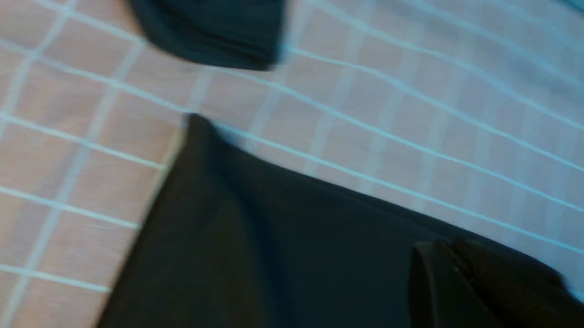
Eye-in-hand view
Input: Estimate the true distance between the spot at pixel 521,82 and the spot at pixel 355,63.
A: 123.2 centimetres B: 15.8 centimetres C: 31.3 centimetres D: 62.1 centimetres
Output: B
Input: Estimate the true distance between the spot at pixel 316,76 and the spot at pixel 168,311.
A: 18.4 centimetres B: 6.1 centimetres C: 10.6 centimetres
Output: A
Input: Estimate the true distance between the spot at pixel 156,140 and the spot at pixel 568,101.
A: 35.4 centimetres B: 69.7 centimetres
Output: A
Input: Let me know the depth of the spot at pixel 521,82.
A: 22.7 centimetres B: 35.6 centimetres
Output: B
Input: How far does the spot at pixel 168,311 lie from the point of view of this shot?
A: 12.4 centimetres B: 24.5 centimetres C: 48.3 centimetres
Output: B
